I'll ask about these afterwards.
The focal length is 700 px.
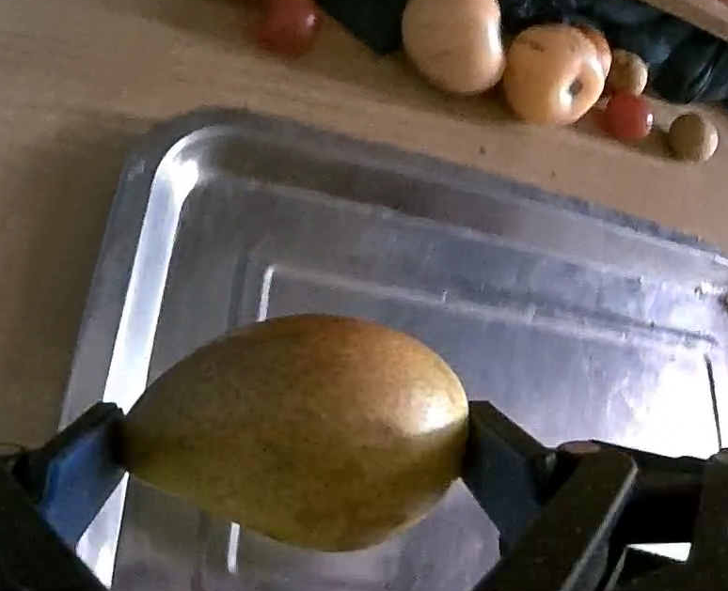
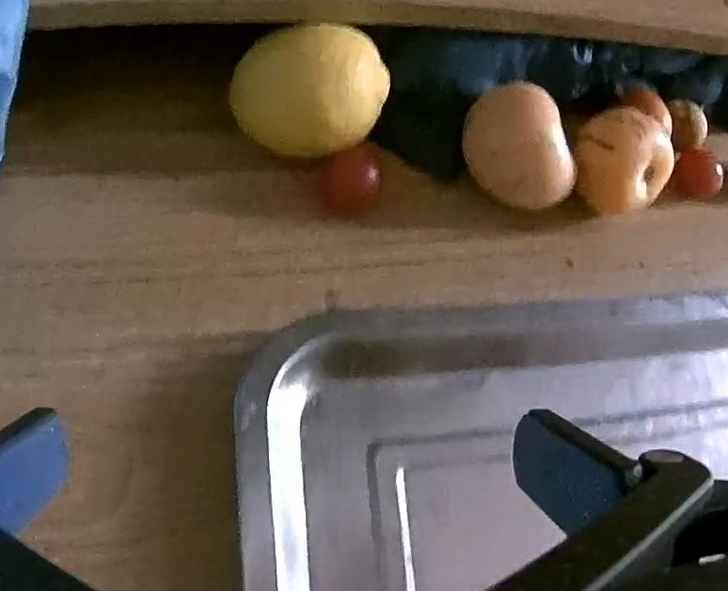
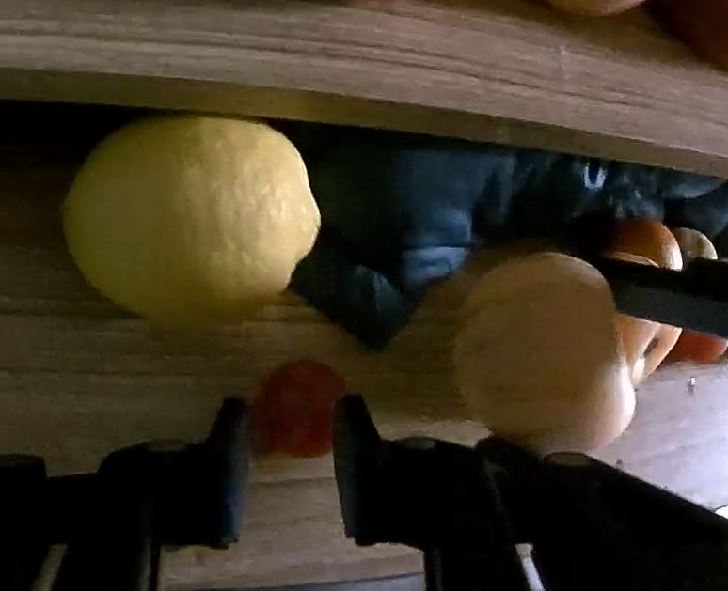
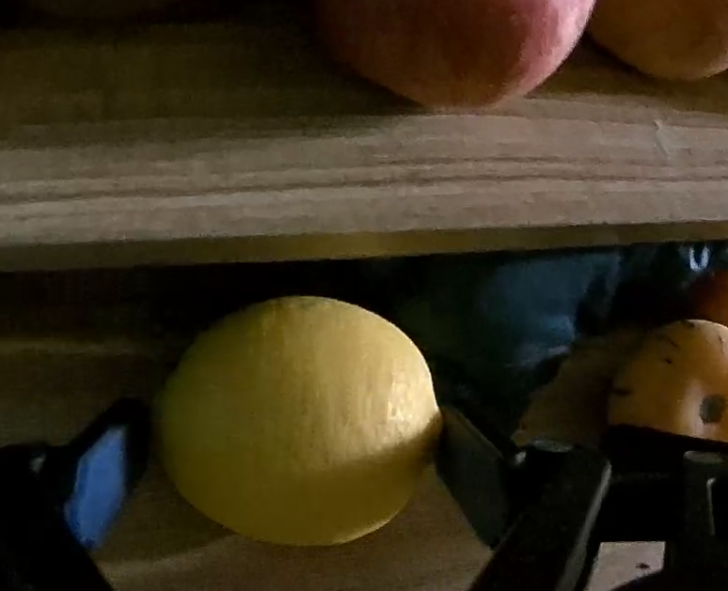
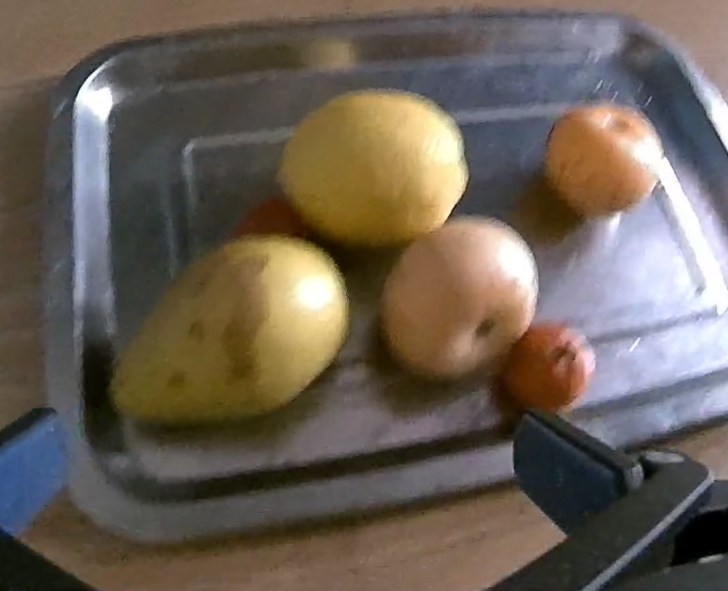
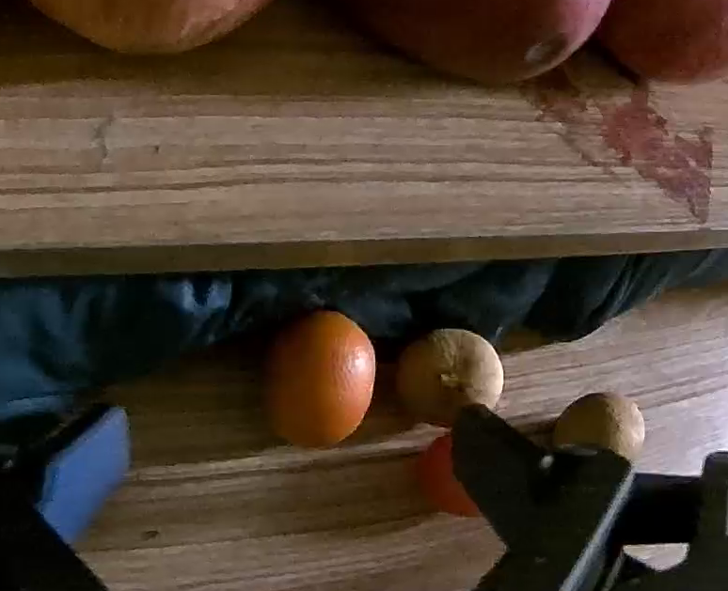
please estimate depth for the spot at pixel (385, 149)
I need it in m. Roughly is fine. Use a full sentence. The estimated depth of the spot at pixel (385, 149) from the camera is 0.14 m.
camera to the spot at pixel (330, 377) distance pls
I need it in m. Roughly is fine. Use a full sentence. From the look of it, the spot at pixel (330, 377) is 0.16 m from the camera.
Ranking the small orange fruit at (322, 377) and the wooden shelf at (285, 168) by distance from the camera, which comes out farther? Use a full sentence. Measured from the camera, the farther of the small orange fruit at (322, 377) and the wooden shelf at (285, 168) is the small orange fruit.
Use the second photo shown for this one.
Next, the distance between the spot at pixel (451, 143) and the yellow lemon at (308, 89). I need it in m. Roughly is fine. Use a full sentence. A string stretched from the spot at pixel (451, 143) to the yellow lemon at (308, 89) would measure 0.07 m.
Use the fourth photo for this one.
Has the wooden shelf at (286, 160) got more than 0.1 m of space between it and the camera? Yes.
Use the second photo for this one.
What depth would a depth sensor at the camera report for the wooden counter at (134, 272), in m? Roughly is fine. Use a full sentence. Along the camera's viewing axis, the wooden counter at (134, 272) is 0.25 m out.
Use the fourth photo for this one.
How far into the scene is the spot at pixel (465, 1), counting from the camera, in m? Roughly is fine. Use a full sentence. Seen from the camera, the spot at pixel (465, 1) lies at a depth of 0.11 m.
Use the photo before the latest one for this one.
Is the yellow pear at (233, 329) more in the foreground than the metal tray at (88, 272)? Yes.
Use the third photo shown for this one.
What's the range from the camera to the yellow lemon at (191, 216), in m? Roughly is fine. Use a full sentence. The yellow lemon at (191, 216) is at a depth of 0.15 m.
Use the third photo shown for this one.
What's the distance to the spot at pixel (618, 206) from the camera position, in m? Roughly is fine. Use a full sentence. The distance between the lens and the spot at pixel (618, 206) is 0.23 m.
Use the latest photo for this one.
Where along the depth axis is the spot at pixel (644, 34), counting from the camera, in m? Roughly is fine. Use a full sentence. The spot at pixel (644, 34) lies at roughly 0.16 m from the camera.
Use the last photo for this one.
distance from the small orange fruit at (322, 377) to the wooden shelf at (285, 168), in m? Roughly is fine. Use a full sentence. As the crow flies, the small orange fruit at (322, 377) to the wooden shelf at (285, 168) is 0.05 m.
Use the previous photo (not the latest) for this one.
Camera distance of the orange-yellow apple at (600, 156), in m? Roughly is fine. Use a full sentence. The camera is separated from the orange-yellow apple at (600, 156) by 0.25 m.
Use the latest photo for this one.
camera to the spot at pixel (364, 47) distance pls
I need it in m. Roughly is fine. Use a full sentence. The spot at pixel (364, 47) is at a depth of 0.15 m.
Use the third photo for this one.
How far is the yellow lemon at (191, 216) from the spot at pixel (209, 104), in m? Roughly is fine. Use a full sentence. The yellow lemon at (191, 216) and the spot at pixel (209, 104) sit about 0.03 m from each other.
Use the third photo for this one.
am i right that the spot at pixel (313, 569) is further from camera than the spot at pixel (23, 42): Yes.
